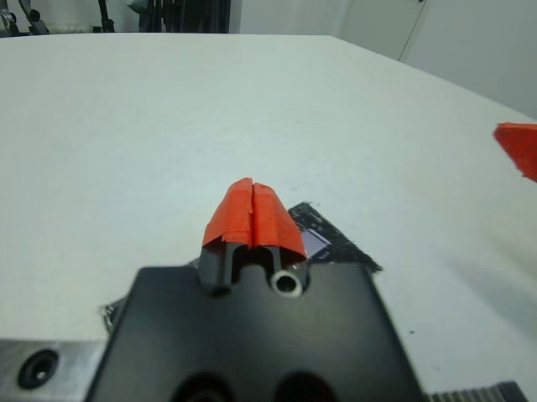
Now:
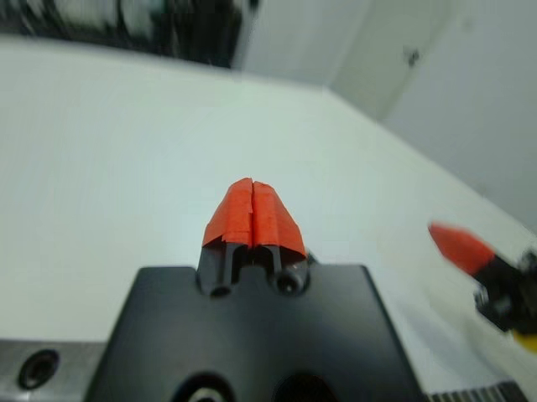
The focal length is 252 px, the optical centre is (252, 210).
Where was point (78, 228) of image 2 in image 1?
out of view
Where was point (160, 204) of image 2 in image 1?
[78, 167]
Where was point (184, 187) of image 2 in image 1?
[120, 142]
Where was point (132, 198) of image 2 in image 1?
[36, 164]
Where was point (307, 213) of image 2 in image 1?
[303, 157]
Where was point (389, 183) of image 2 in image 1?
[414, 112]
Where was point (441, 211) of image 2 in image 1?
[486, 137]
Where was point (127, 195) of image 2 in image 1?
[30, 161]
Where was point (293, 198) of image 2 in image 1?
[282, 141]
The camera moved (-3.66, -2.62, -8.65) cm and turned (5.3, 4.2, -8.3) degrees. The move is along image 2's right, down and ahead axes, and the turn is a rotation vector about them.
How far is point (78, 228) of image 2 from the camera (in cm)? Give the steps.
Same point in image 1: out of view, so can't triangulate
Estimated depth: about 20.8 cm
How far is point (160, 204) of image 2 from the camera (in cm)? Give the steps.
Same point in image 1: (78, 167)
Lens distortion: small
Corrected for the turn = (78, 167) rotated by (-5.3, -4.2, 8.3) degrees = (59, 162)
Parallax in x = 59 - 160 = -101 px
Pixels from centre = 59 - 252 = -193 px
Depth = (focal length * move right - pixels from centre * move ahead) / parallax = (252 * (-3.66) - (-193) * (-8.65)) / (-101) = (-922.32 - 1669.45) / (-101) = -2591.77 / (-101) = 25.7 cm
